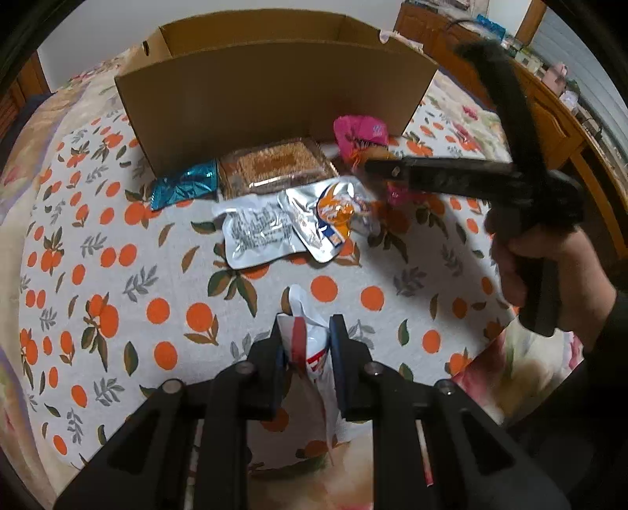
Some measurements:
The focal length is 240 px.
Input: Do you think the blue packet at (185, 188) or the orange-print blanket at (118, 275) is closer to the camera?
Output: The orange-print blanket.
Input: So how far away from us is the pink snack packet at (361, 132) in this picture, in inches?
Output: 8.6 in.
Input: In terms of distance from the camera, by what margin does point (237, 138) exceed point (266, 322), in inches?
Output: 1.3 in.
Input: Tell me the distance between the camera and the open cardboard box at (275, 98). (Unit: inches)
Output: 6.8 in.
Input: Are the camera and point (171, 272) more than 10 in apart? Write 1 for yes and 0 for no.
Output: 0
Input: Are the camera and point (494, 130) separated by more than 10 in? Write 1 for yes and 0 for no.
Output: 1
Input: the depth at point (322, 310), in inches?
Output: 7.0 in.
